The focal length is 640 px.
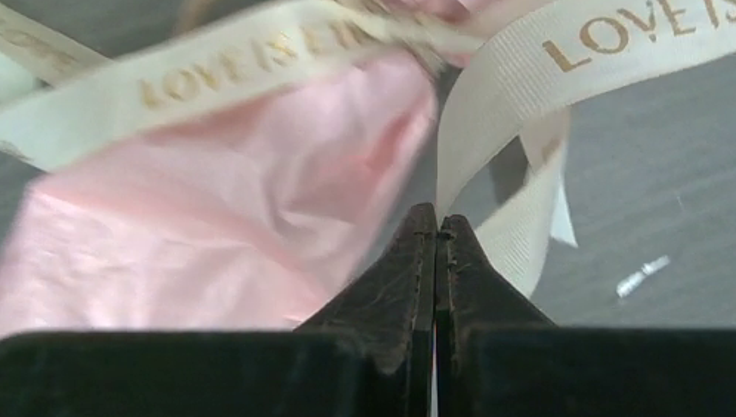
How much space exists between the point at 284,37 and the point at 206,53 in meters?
0.025

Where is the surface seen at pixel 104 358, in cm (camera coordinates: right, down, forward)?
(-1.4, 0.8, 3.7)

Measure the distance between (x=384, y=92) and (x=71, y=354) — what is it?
0.573 feet

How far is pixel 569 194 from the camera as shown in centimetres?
26.5

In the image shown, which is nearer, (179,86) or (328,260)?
(179,86)

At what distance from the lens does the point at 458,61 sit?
0.676 feet

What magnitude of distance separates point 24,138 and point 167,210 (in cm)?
5.2

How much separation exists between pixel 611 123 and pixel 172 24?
0.606 ft

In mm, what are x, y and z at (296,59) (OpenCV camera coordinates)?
(-21, -46, 197)

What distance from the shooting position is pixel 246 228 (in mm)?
223

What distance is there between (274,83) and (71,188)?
3.38 inches

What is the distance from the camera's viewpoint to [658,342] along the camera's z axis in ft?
0.111

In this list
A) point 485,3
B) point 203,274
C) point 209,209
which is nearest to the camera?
point 485,3

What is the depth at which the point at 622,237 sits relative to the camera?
267 millimetres

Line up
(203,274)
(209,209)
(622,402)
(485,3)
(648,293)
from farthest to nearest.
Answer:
(648,293) → (203,274) → (209,209) → (485,3) → (622,402)

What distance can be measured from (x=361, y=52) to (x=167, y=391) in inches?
6.92

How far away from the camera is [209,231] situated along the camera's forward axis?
0.237m

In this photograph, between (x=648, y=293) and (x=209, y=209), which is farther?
(x=648, y=293)

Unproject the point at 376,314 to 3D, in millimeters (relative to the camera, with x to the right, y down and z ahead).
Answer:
(1, 14, 89)

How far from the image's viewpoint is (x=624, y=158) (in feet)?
0.857

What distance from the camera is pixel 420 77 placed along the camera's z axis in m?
0.208

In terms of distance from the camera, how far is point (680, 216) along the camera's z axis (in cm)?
26.4
